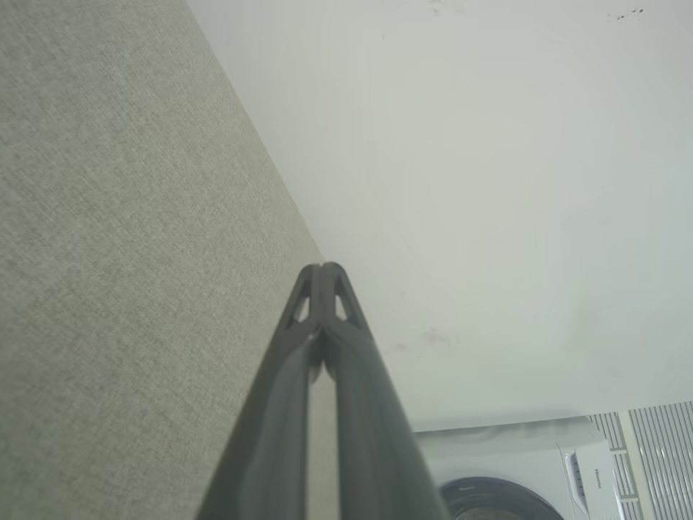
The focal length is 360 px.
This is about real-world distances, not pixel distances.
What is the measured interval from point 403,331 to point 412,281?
18.0cm

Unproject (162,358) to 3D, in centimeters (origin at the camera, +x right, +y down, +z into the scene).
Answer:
(-10.1, 5.4, 19.4)

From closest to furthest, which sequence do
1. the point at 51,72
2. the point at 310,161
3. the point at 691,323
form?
the point at 51,72
the point at 310,161
the point at 691,323

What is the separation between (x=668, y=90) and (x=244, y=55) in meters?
0.682

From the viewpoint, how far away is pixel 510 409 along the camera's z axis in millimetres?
1183

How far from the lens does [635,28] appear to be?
0.493 metres

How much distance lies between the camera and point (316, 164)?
25.25 inches

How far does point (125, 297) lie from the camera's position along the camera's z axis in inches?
7.06

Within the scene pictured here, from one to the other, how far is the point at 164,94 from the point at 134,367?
0.189 m

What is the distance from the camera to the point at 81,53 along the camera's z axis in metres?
0.184

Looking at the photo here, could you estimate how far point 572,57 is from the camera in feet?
1.714

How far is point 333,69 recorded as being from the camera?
53.9cm

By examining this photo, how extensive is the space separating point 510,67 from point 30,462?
66.6 cm

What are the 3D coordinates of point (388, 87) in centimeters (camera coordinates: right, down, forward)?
(6.6, -27.6, 55.4)

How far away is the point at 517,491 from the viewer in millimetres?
1141

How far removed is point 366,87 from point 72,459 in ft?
1.857

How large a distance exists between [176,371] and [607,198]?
31.27 inches

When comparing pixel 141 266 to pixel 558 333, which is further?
pixel 558 333

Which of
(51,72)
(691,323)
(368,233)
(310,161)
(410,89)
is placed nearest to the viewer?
(51,72)

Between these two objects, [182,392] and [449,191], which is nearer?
[182,392]

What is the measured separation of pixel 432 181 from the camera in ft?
2.170

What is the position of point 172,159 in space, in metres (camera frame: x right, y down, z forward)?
(-0.119, -0.070, 0.237)
